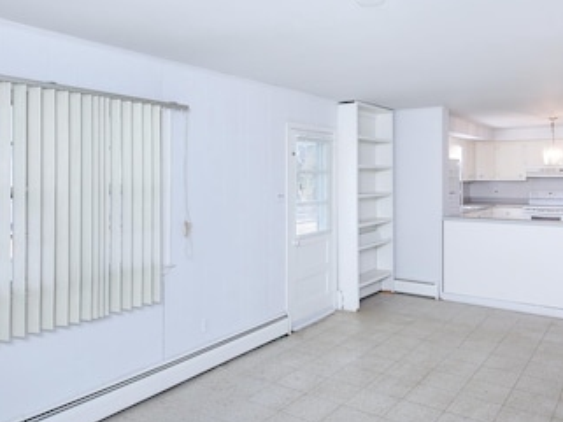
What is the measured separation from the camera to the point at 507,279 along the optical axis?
5.34m

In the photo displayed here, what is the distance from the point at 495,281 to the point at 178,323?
3747 millimetres

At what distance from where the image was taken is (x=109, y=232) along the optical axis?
3.22 metres

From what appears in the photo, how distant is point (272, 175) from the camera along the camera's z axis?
4559 millimetres

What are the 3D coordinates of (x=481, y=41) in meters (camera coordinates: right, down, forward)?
(1.31, -1.11, 2.85)

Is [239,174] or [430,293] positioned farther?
[430,293]

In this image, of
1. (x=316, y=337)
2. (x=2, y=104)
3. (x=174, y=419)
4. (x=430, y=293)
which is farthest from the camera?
(x=430, y=293)

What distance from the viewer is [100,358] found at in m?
3.26

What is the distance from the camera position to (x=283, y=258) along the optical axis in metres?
4.75

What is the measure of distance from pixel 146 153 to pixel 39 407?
1.68 m

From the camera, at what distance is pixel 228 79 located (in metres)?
4.03

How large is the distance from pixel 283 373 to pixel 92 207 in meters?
1.94

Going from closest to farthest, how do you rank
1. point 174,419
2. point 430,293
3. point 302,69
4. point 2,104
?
1. point 2,104
2. point 174,419
3. point 302,69
4. point 430,293

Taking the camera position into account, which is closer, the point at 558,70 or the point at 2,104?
the point at 2,104

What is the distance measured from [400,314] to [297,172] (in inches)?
79.7

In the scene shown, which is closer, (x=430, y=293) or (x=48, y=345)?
(x=48, y=345)

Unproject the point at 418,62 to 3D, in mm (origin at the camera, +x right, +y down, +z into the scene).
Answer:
(1070, -1161, 3447)

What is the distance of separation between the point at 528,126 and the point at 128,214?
744 centimetres

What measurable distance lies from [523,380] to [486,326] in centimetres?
132

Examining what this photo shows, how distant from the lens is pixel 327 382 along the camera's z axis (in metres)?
3.64

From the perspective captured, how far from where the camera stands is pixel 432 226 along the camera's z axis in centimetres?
584

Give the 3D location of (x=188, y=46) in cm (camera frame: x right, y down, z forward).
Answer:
(-61, -112, 313)

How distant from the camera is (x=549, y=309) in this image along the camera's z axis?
5.05 meters
